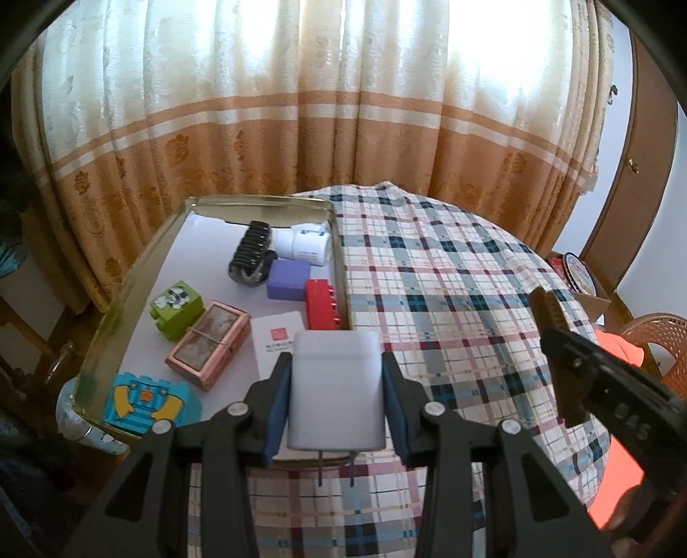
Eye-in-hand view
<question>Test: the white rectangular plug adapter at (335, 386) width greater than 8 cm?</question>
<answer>no</answer>
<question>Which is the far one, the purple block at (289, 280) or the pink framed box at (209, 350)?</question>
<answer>the purple block</answer>
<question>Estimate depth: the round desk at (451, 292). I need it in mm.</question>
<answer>roughly 283 mm</answer>
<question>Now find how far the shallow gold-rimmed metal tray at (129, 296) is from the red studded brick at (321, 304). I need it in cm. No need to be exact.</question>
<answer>roughly 17 cm</answer>
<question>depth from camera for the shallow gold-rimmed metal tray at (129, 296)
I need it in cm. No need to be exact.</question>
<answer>roughly 18 cm</answer>
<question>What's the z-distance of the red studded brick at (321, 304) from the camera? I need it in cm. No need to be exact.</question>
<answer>roughly 21 cm</answer>
